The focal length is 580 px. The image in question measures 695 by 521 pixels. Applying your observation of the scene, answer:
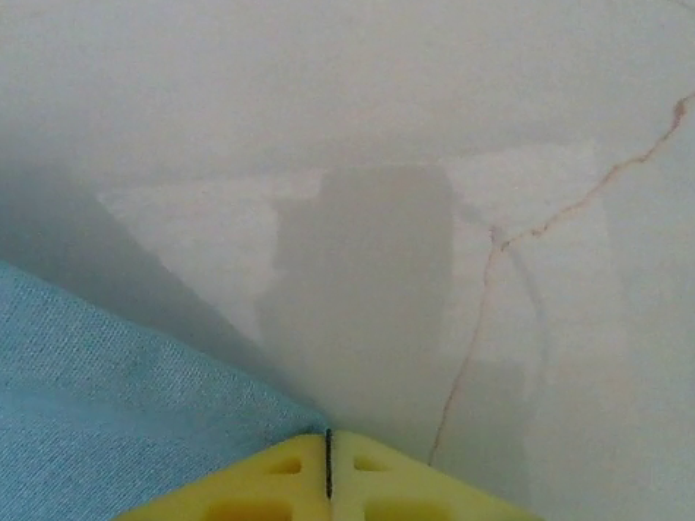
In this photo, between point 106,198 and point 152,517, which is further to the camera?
point 106,198

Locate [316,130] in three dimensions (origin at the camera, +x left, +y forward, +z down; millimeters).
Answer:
(5, 93, -21)

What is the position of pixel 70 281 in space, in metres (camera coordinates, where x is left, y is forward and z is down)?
(0.047, 0.095, 0.004)

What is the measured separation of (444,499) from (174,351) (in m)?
0.045

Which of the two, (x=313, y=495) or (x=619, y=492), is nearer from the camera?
(x=313, y=495)

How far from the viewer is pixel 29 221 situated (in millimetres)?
94

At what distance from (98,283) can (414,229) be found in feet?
0.174

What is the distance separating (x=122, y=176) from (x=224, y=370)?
36 millimetres

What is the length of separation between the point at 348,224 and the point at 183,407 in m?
0.039

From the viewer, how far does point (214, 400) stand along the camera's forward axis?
0.089m

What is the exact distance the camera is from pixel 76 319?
0.282 ft

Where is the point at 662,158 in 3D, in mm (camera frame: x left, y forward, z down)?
(-49, 92, -16)

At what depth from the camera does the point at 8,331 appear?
85 millimetres

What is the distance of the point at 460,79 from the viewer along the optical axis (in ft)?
0.302

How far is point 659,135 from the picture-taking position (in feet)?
0.302

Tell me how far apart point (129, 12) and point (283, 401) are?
68 millimetres

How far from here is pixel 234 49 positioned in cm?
9.2

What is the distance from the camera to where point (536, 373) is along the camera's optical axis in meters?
0.093

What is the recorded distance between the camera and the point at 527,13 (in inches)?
3.60
